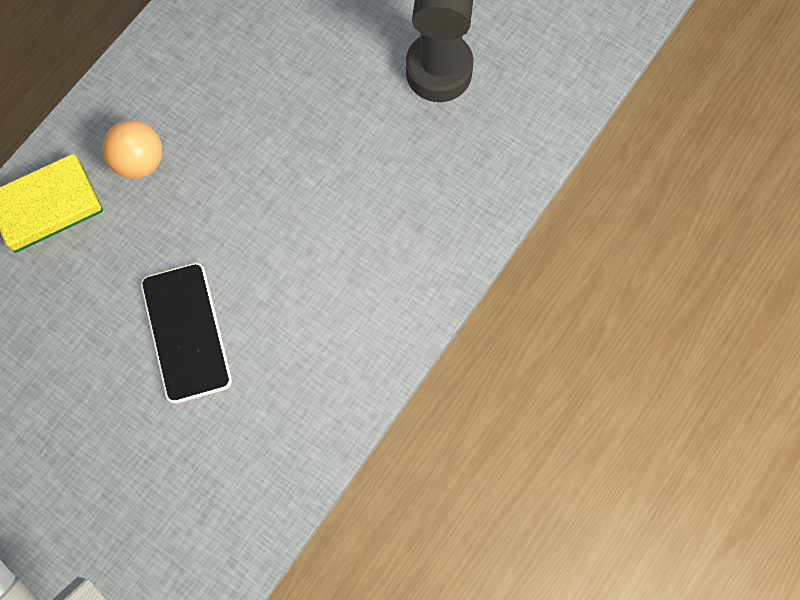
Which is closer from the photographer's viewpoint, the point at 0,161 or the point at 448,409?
the point at 448,409

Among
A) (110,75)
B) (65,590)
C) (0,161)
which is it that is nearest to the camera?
(65,590)

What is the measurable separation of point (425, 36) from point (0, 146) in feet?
4.416

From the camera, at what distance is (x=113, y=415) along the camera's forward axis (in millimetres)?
1048

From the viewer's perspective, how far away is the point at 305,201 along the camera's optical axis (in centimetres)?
111.9

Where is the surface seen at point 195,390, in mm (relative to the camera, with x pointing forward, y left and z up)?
(1048, 224, -99)

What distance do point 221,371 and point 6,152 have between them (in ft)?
4.153

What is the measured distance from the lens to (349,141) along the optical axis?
3.741 feet

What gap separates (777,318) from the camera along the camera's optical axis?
1.955 metres

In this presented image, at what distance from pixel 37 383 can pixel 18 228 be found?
178mm

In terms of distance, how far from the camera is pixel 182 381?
3.447ft

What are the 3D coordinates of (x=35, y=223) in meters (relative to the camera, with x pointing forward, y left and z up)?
(1.085, 0.413, 0.087)

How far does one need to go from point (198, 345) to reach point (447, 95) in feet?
1.353

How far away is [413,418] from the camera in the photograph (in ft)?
6.229

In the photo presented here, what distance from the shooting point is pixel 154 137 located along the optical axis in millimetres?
1089

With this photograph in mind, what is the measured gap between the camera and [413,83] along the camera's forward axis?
1.137m

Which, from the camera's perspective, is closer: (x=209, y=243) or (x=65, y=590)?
(x=65, y=590)
